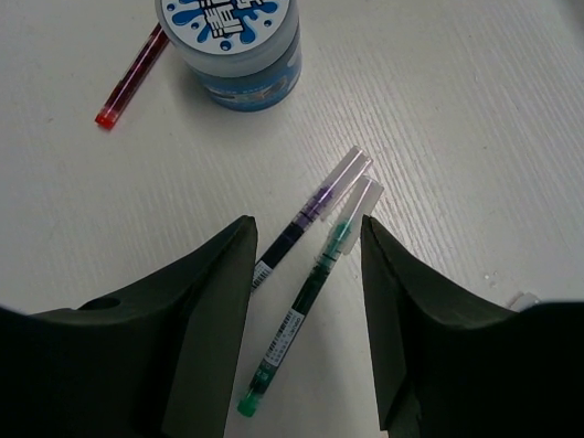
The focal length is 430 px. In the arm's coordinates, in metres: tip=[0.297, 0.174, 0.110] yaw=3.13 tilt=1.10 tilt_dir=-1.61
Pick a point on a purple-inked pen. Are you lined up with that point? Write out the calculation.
Purple-inked pen: at (309, 217)
Going straight down, the gripper lands at: (306, 245)
Offset right in the image ≈ 0.001 m
Offset up in the image ≈ 0.015 m
Image right, in the arm's axes = (cos(yaw), sin(yaw)) = (cos(3.13), sin(3.13)) = (-1.000, 0.012)
Image up, in the arm's axes = (-sin(yaw), cos(yaw)) = (-0.012, -1.000)
Move = offset right × image right + offset up × image up = 0.001 × (-1.000, 0.012) + 0.015 × (-0.012, -1.000) = (-0.001, -0.015) m
Goal = tip + move = (0.297, 0.174) + (-0.001, -0.015) = (0.296, 0.159) m
Length of the move = √((-0.001)² + (-0.015)²) = 0.015 m
Lined up (within 0.02 m)? 0.015 < 0.02, so yes
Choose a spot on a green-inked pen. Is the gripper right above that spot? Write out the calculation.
Green-inked pen: at (309, 295)
Going straight down, the gripper lands at: (306, 245)
Offset right in the image ≈ 0.002 m
Offset up in the image ≈ -0.027 m
Image right, in the arm's axes = (cos(yaw), sin(yaw)) = (cos(3.13), sin(3.13)) = (-1.000, 0.012)
Image up, in the arm's axes = (-sin(yaw), cos(yaw)) = (-0.012, -1.000)
Move = offset right × image right + offset up × image up = 0.002 × (-1.000, 0.012) + (-0.027) × (-0.012, -1.000) = (-0.002, 0.027) m
Goal = tip + move = (0.297, 0.174) + (-0.002, 0.027) = (0.295, 0.201) m
Length of the move = √((-0.002)² + 0.027²) = 0.027 m
Lined up (within 0.02 m)? 0.027 ≥ 0.02, so no
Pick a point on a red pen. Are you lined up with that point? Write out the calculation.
Red pen: at (133, 79)
Going straight down, the gripper lands at: (306, 245)
Offset right in the image ≈ -0.104 m
Offset up in the image ≈ 0.095 m
Image right, in the arm's axes = (cos(yaw), sin(yaw)) = (cos(3.13), sin(3.13)) = (-1.000, 0.012)
Image up, in the arm's axes = (-sin(yaw), cos(yaw)) = (-0.012, -1.000)
Move = offset right × image right + offset up × image up = -0.104 × (-1.000, 0.012) + 0.095 × (-0.012, -1.000) = (0.103, -0.096) m
Goal = tip + move = (0.297, 0.174) + (0.103, -0.096) = (0.400, 0.078) m
Length of the move = √(0.103² + (-0.096)²) = 0.141 m
Lined up (within 0.02 m)? 0.141 ≥ 0.02, so no
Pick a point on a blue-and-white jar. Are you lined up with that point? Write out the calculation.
Blue-and-white jar: at (230, 19)
Going straight down, the gripper lands at: (306, 245)
Offset right in the image ≈ -0.036 m
Offset up in the image ≈ 0.096 m
Image right, in the arm's axes = (cos(yaw), sin(yaw)) = (cos(3.13), sin(3.13)) = (-1.000, 0.012)
Image up, in the arm's axes = (-sin(yaw), cos(yaw)) = (-0.012, -1.000)
Move = offset right × image right + offset up × image up = -0.036 × (-1.000, 0.012) + 0.096 × (-0.012, -1.000) = (0.035, -0.096) m
Goal = tip + move = (0.297, 0.174) + (0.035, -0.096) = (0.332, 0.078) m
Length of the move = √(0.035² + (-0.096)²) = 0.102 m
Lined up (within 0.02 m)? 0.102 ≥ 0.02, so no
